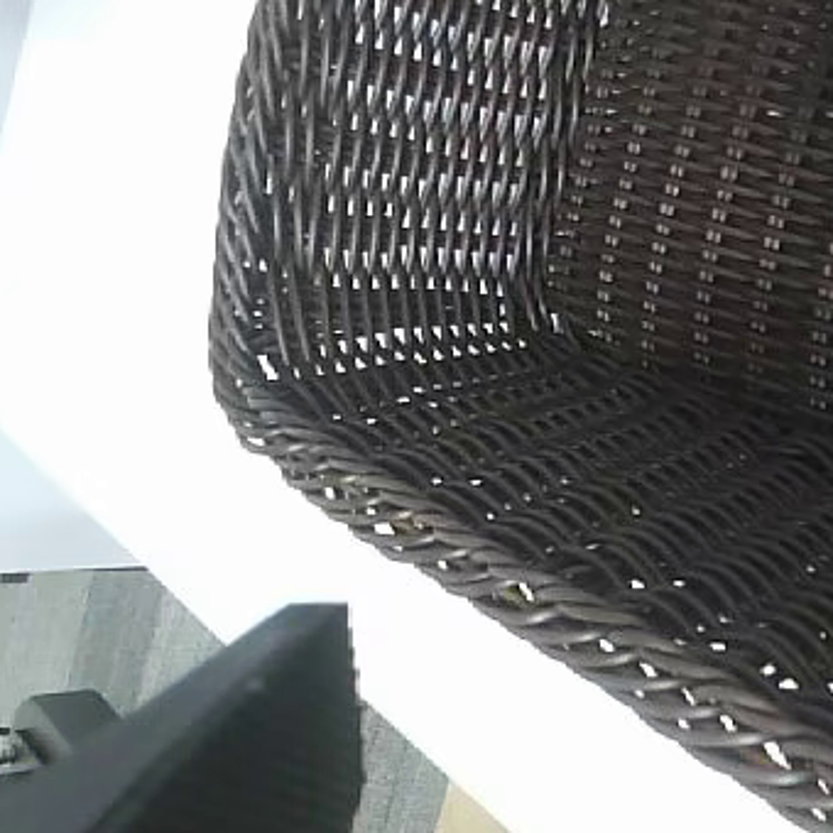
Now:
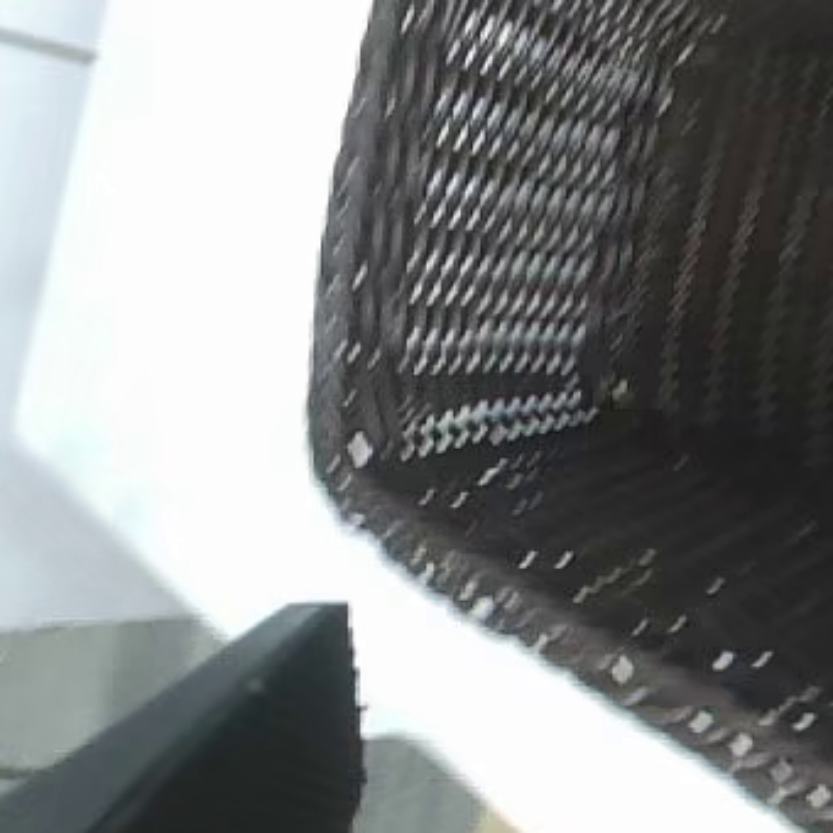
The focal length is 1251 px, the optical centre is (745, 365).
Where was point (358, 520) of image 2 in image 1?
[264, 435]
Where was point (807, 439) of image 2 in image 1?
[744, 369]
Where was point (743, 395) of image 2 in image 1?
[679, 323]
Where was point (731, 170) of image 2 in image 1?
[670, 86]
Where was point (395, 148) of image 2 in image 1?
[306, 48]
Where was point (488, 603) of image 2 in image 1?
[391, 520]
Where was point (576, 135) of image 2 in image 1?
[507, 47]
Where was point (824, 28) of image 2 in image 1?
out of view
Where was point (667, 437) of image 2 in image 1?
[600, 368]
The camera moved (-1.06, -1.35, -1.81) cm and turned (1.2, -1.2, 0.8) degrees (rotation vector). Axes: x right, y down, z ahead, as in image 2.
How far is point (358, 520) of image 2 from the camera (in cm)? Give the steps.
In image 1: (264, 435)
Lens distortion: small
With the camera's turn undone = (264, 435) rotated by (-1.2, 1.2, -0.8) degrees = (294, 467)
Shift in x = 294 - 358 = -64 px
Pixels from centre = 294 - 745 = -451 px
Depth = (focal length * move right - pixels from centre * move ahead) / shift = (1251 * (-1.06) - (-451) * (-1.81)) / (-64) = (-1326.06 - 816.31) / (-64) = -2142.37 / (-64) = 33.5 cm
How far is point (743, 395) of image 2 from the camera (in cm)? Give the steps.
In image 1: (679, 323)
Lens distortion: small
With the camera's turn undone = (679, 323) rotated by (-1.2, 1.2, -0.8) degrees = (705, 350)
Shift in y = 350 - 395 = -45 px
Pixels from centre = 350 - 365 = -15 px
Depth = (focal length * move down - pixels from centre * move ahead) / shift = (1251 * (-1.35) - (-15) * (-1.81)) / (-45) = (-1688.85 - 27.15) / (-45) = -1716 / (-45) = 38.1 cm
